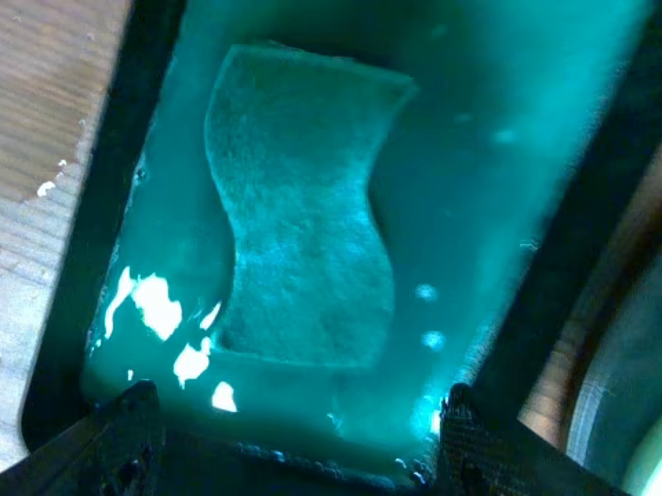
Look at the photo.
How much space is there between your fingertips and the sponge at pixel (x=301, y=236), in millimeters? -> The Euclidean distance from the gripper fingertips to the sponge at pixel (x=301, y=236) is 78 millimeters.
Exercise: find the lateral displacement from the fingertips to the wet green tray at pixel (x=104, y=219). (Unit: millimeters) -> To line the gripper up with the wet green tray at pixel (x=104, y=219), it needs to move 80 millimeters left.
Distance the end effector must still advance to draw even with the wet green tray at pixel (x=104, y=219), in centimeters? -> In the pointing direction, the distance still to close between the jaws and the wet green tray at pixel (x=104, y=219) is 9.8 centimeters.
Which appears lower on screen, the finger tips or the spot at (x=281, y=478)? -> The spot at (x=281, y=478) is lower in the image.
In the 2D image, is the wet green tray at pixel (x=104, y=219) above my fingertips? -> Yes.
